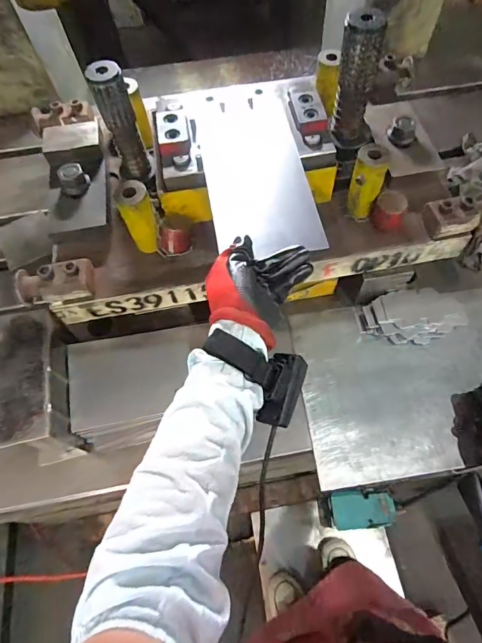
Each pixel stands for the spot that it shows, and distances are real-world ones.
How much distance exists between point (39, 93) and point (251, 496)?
1.202 m

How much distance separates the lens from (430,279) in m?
0.669

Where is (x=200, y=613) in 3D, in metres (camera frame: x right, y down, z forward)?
(-0.025, 0.187, 0.268)

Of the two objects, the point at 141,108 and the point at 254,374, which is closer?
the point at 254,374

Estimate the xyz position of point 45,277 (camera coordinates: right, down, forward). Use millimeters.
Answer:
(-240, -55, 511)

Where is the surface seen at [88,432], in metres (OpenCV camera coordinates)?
(-0.203, 0.148, 0.560)

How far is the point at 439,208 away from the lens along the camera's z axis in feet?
1.705

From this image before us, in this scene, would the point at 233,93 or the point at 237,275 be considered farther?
the point at 233,93

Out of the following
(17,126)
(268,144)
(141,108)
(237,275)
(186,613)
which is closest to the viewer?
(186,613)

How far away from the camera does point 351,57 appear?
1.522 ft

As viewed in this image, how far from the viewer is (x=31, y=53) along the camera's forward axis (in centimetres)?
81.7

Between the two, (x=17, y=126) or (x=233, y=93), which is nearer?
(x=233, y=93)

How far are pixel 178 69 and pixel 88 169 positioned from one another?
901 millimetres

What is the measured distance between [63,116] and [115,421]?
0.481 meters

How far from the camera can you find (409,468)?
545 millimetres

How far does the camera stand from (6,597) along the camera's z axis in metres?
1.329

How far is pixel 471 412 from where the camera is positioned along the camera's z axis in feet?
1.759

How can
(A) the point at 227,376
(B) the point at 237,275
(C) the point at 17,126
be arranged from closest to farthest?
(A) the point at 227,376 < (B) the point at 237,275 < (C) the point at 17,126

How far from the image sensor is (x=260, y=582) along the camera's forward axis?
1.211 meters

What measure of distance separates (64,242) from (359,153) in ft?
1.321

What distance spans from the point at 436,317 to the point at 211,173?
388mm

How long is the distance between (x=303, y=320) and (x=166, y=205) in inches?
10.55

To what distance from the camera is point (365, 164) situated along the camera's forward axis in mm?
488
